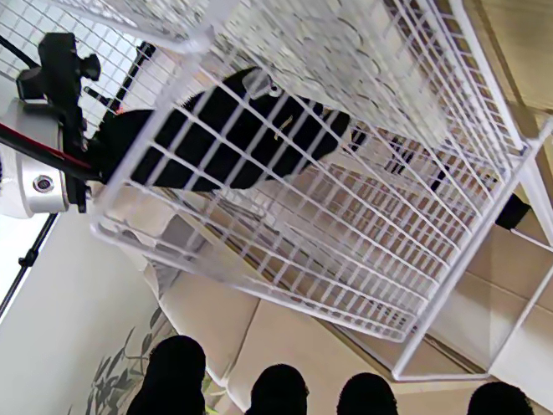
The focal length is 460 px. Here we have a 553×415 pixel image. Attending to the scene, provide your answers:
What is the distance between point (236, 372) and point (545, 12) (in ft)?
1.607

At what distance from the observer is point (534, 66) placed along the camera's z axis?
216 millimetres

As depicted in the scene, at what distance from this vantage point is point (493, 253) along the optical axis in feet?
1.534

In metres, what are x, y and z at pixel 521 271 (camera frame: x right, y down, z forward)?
(0.223, 0.060, 0.451)

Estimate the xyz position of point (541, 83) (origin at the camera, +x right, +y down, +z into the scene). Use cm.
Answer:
(11.9, -5.6, 22.7)

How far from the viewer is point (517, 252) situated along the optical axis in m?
0.457

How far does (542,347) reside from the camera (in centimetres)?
43.1

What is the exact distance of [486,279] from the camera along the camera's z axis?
1.522 ft

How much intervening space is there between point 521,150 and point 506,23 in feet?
0.275

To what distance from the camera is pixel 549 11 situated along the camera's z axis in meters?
0.179

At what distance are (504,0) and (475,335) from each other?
0.347 metres

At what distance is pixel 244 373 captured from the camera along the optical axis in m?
0.552

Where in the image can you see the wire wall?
(361, 195)

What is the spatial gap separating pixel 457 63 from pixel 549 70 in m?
0.038

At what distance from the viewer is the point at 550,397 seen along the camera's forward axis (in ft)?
1.390
